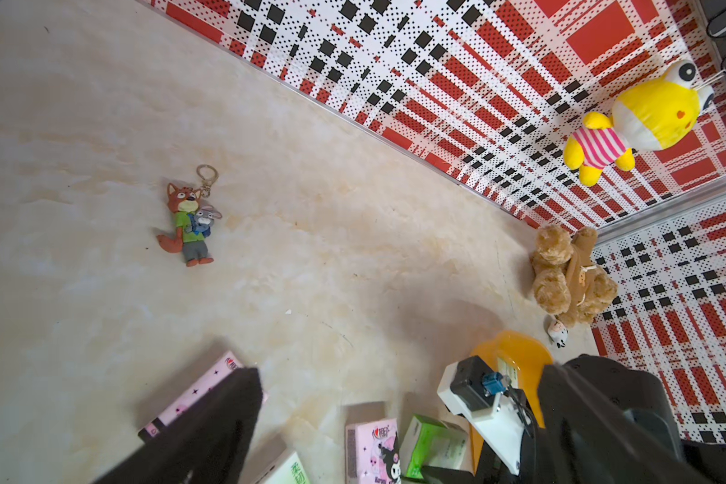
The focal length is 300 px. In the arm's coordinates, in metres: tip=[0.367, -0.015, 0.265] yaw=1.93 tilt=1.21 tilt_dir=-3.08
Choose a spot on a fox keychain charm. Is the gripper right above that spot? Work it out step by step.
Fox keychain charm: at (194, 218)
Where the gripper would land: (214, 426)
Offset right in the picture ≈ -0.074 m
Offset up in the picture ≈ 0.158 m
Picture right, in the arm's axes = (cos(yaw), sin(yaw)) = (cos(1.93), sin(1.93)) = (-0.352, 0.936)
Picture up, in the arm's axes = (-sin(yaw), cos(yaw)) = (-0.936, -0.352)
Move = offset right × picture right + offset up × picture up = -0.074 × (-0.352, 0.936) + 0.158 × (-0.936, -0.352) = (-0.122, -0.125) m
Goal = tip + move = (0.367, -0.015) + (-0.122, -0.125) = (0.245, -0.140) m
Distance to move = √((-0.122)² + (-0.125)²) = 0.175 m
Lined up (within 0.02 m)? 0.175 ≥ 0.02, so no
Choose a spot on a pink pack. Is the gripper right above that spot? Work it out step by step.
Pink pack: at (372, 440)
Where the gripper would land: (214, 426)
Offset right in the picture ≈ 0.146 m
Offset up in the picture ≈ -0.007 m
Picture right, in the arm's axes = (cos(yaw), sin(yaw)) = (cos(1.93), sin(1.93)) = (-0.352, 0.936)
Picture up, in the arm's axes = (-sin(yaw), cos(yaw)) = (-0.936, -0.352)
Move = offset right × picture right + offset up × picture up = 0.146 × (-0.352, 0.936) + (-0.007) × (-0.936, -0.352) = (-0.045, 0.139) m
Goal = tip + move = (0.367, -0.015) + (-0.045, 0.139) = (0.322, 0.124) m
Distance to move = √((-0.045)² + 0.139²) = 0.146 m
Lined up (within 0.02 m)? 0.146 ≥ 0.02, so no
